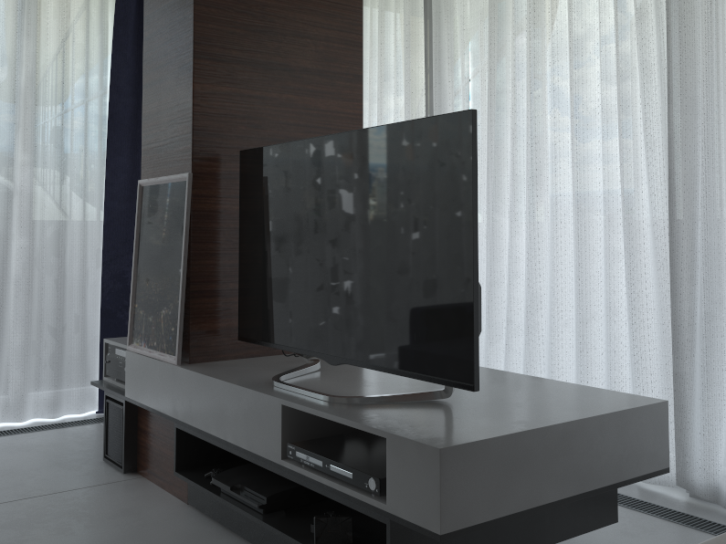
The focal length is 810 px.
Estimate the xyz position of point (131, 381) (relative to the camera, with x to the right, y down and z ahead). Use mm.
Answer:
(-930, 435, 3309)

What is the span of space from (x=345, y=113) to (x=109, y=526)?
180 cm

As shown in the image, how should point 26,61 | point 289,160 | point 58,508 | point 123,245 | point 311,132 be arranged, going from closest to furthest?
point 289,160 → point 58,508 → point 311,132 → point 26,61 → point 123,245

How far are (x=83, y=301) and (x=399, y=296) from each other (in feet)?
8.93

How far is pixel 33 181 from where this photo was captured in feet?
13.9

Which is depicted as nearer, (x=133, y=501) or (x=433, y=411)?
(x=433, y=411)

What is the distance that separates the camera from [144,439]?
3.35 metres

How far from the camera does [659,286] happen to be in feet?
10.3

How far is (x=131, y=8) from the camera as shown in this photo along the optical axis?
4473 mm

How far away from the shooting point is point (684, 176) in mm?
2987

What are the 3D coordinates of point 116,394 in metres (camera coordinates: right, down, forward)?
(-1.03, 0.51, 3.45)

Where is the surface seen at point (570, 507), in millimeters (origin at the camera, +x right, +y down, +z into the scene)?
(589, 663, 2371)

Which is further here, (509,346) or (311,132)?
(509,346)

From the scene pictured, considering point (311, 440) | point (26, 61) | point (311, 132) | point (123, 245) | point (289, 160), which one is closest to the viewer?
point (311, 440)

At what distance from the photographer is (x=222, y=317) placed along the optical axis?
3.07 meters

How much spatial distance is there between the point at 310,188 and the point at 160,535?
1231 mm

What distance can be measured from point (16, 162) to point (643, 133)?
308 centimetres

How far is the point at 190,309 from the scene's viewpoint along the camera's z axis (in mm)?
2993

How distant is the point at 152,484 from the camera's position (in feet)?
10.7

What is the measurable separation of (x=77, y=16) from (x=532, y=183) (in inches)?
105

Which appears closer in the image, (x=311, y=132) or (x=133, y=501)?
(x=133, y=501)

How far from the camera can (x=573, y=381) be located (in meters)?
3.52

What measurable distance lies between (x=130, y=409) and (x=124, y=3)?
7.79 ft
